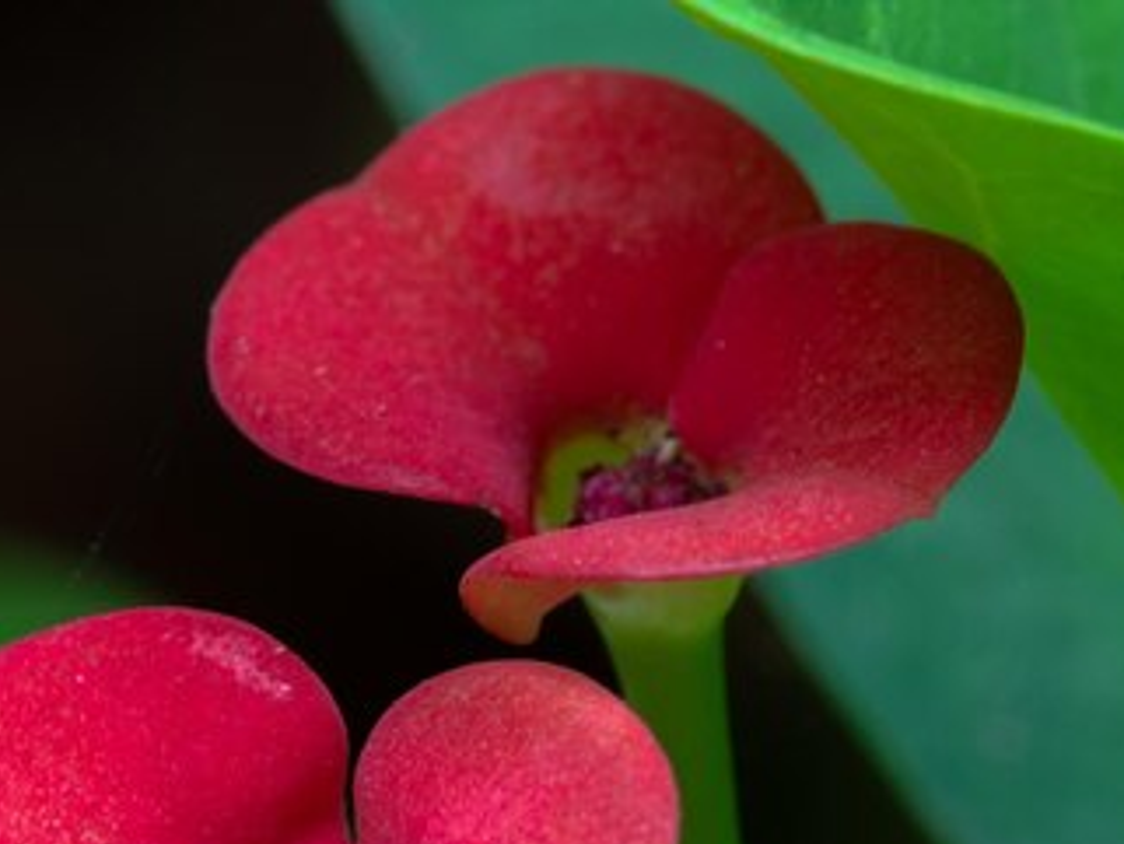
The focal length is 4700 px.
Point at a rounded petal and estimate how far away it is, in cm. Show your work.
Position in the image: (495, 281)
Endpoints: (243, 422), (768, 141)
Span in pixels = √((768 - 243)² + (422 - 141)²) = 595 px
True span ≈ 1.5 cm
Distance = focal length · true span / span in pixels = 4700 · 1.5 / 595 = 11.8 cm
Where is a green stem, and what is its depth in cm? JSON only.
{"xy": [709, 824], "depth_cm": 11.7}
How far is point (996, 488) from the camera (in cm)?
15.2
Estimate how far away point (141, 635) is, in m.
0.11
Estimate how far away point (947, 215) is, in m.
0.11
